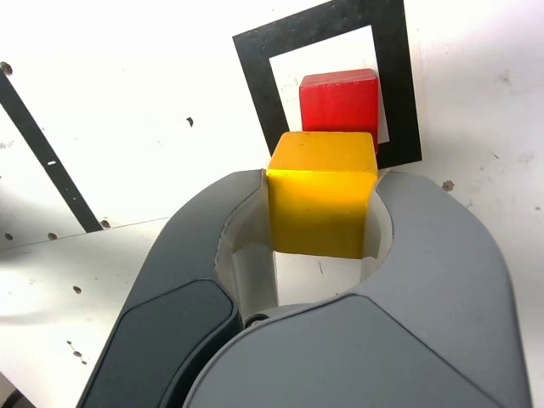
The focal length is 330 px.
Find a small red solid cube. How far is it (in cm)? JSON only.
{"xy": [338, 101], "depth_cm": 16.8}
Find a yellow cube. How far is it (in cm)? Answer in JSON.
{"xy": [331, 225], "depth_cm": 11.9}
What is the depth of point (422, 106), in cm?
20.2
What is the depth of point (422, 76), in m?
0.194
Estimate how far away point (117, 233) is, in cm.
29.6
